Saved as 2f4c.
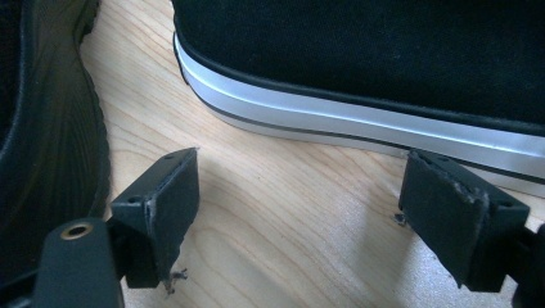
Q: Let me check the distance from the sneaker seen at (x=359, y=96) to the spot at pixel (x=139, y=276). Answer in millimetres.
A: about 76 mm
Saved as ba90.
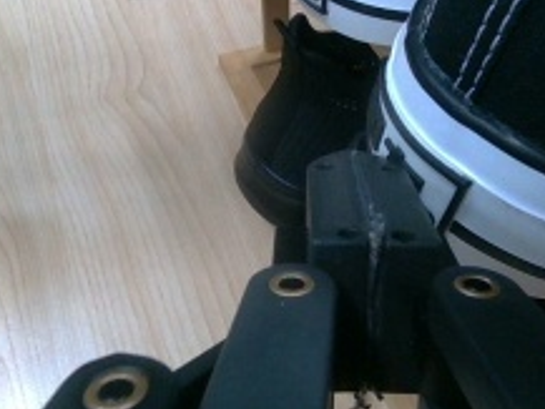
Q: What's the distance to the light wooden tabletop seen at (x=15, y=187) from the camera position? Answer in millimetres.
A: about 364 mm
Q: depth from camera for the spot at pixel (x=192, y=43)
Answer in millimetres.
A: about 442 mm
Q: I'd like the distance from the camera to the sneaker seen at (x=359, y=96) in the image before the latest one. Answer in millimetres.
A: about 85 mm
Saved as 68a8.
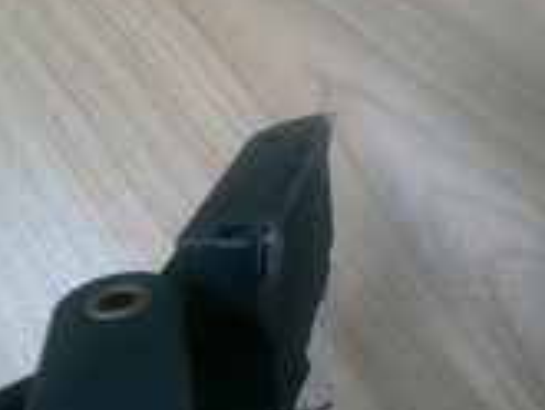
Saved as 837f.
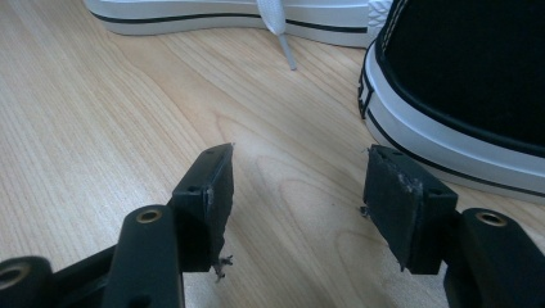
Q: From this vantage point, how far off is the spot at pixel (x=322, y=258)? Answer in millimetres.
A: about 100 mm
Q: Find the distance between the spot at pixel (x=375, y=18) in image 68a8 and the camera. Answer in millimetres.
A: about 137 mm
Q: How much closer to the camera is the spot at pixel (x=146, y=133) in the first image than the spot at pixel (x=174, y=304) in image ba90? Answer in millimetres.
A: 196 mm
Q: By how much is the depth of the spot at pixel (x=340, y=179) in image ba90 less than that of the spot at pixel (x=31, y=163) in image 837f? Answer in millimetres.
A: 21 mm
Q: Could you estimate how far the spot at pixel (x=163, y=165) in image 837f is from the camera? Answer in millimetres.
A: about 125 mm
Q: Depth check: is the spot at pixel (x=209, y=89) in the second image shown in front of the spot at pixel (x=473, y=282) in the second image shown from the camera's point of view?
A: no
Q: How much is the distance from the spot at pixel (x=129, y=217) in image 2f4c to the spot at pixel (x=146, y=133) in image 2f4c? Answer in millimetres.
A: about 66 mm
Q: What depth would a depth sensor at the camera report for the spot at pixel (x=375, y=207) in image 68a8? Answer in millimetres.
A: about 121 mm
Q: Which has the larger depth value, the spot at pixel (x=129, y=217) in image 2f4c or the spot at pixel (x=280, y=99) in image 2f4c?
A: the spot at pixel (x=280, y=99) in image 2f4c
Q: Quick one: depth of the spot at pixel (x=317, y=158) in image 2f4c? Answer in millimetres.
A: about 111 mm
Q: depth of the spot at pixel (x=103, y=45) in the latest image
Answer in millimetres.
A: about 169 mm
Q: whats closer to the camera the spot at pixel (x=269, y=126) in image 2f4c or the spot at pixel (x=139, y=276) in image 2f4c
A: the spot at pixel (x=139, y=276) in image 2f4c
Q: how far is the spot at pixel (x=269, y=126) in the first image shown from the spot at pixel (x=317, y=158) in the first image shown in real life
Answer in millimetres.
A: about 23 mm
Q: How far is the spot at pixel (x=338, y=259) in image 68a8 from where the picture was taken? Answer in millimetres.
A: about 119 mm
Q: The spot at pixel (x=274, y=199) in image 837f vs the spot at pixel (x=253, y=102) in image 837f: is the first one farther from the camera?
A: no
